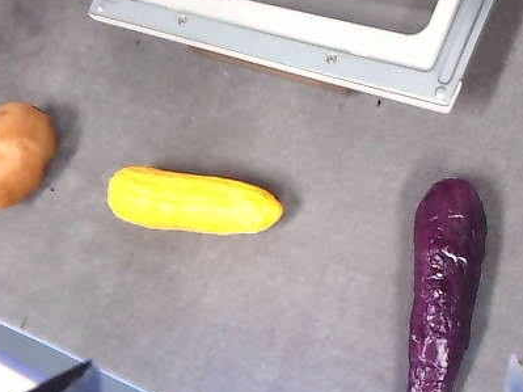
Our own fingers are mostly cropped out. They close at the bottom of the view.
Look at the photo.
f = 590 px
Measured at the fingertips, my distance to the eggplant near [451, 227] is 23.2 centimeters.
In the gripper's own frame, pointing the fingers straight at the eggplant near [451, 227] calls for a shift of 8.2 centimeters right and 3.4 centimeters down.
